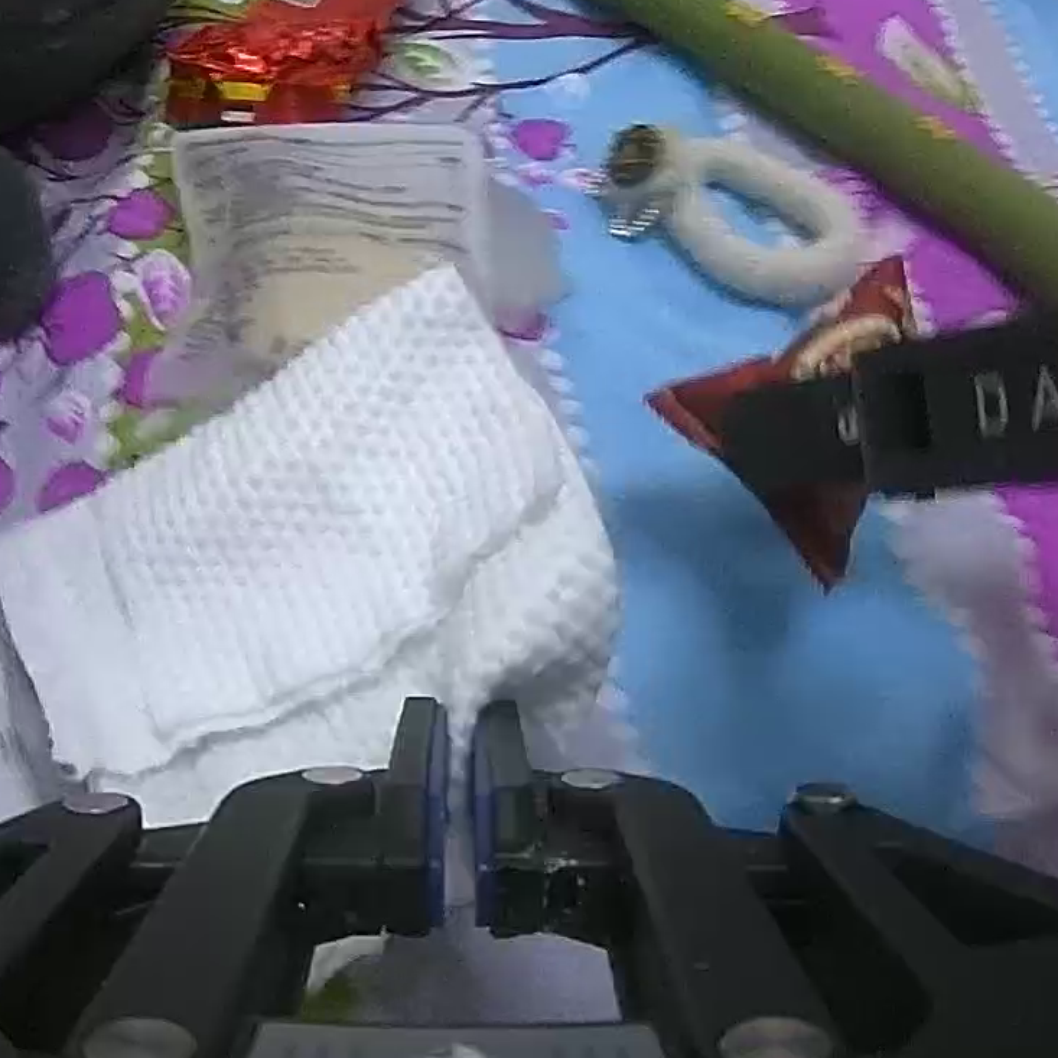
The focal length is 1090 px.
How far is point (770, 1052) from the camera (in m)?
0.057
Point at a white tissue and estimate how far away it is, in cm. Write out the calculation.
Position in the image: (321, 494)
Edge pixels: (69, 768), (572, 449)
Size in pixels = √((572 − 69)² + (768 − 449)²) = 596 px
Real size ≈ 10.0 cm
Distance from the camera = focal length × real size ÷ size in pixels = 1090 × 10.0 ÷ 596 = 18.3 cm
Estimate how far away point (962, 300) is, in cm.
29.6
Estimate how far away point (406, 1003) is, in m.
0.166
